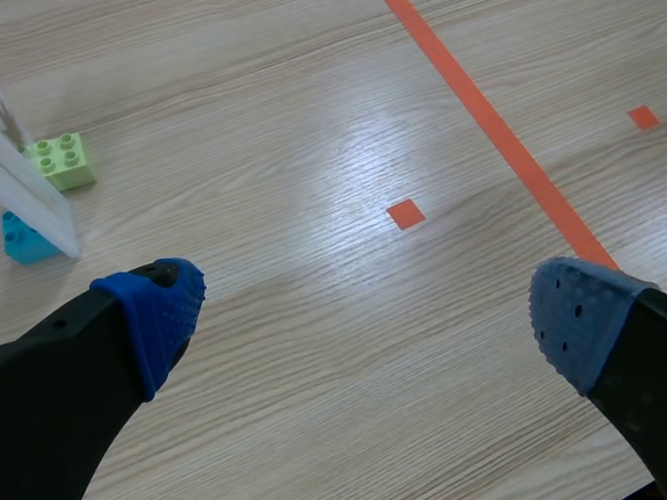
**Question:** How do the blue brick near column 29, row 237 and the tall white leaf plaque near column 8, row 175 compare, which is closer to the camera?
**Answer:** The tall white leaf plaque

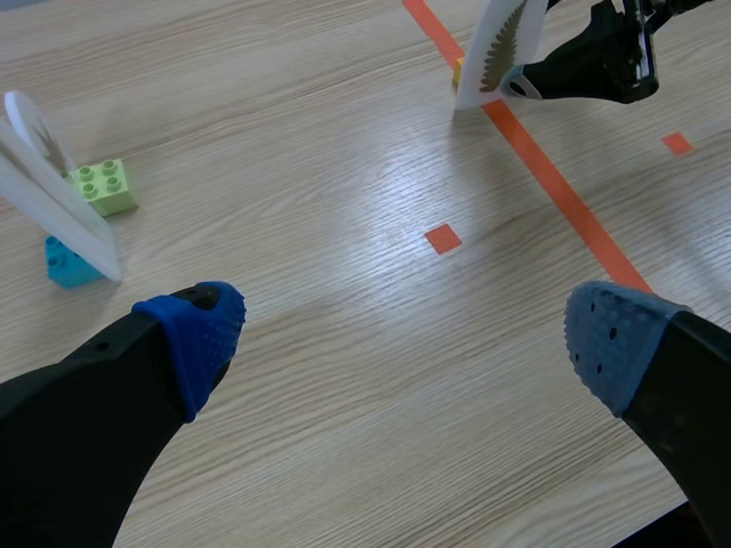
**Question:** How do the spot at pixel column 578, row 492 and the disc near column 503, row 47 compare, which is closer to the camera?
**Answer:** The spot at pixel column 578, row 492

